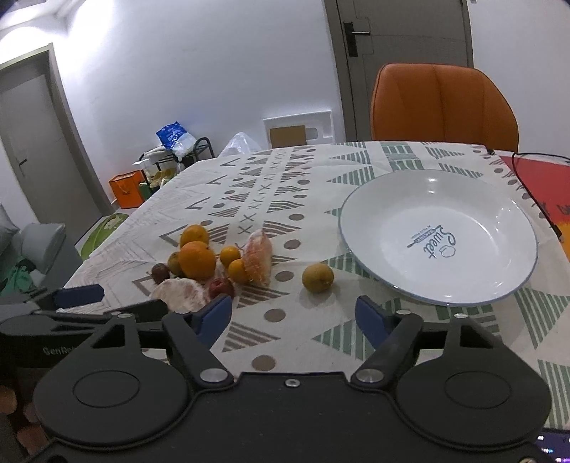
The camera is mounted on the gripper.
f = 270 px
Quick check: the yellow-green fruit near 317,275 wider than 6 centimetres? no
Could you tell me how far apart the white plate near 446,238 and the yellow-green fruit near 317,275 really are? As the crow flies, the white plate near 446,238 to the yellow-green fruit near 317,275 is 14.4 centimetres.
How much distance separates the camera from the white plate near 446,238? From where the picture was taken, the white plate near 446,238 is about 24.7 centimetres away.
